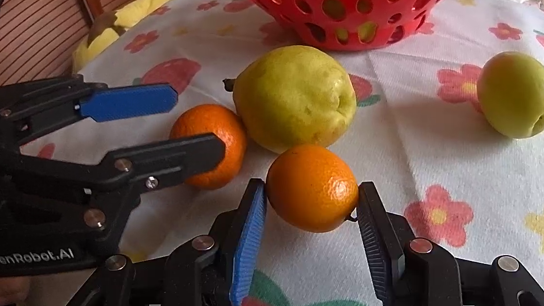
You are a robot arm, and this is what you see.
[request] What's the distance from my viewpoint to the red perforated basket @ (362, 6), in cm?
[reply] About 18.5 cm.
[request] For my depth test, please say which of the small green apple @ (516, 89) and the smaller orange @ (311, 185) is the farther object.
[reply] The small green apple is the more distant one.
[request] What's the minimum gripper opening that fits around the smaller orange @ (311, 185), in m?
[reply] Something like 0.036 m.
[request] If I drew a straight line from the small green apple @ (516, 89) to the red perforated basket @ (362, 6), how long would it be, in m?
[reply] Around 0.108 m.
